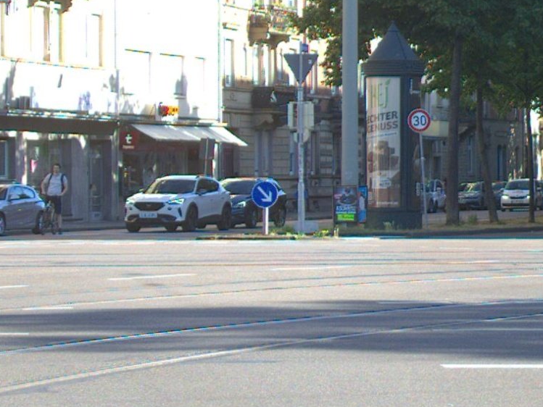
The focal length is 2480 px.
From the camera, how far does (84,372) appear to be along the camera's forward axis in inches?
640

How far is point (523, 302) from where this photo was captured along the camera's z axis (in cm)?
2418

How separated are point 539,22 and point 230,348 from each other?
50978mm

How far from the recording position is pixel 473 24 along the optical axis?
228 ft

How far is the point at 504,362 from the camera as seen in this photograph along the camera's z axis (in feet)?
57.2

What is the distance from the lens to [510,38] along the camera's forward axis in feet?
224

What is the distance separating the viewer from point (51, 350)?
59.8 feet

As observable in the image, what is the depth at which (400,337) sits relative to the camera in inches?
765

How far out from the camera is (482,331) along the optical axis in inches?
793

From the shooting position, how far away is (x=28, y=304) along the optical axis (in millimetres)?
23710

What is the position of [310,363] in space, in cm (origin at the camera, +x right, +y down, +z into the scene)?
(27, 109, 1709)

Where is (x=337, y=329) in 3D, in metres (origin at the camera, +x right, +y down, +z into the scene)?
(0.54, 1.02, 20.26)

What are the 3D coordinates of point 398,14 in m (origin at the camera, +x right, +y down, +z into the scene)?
(3.57, -5.29, 69.61)
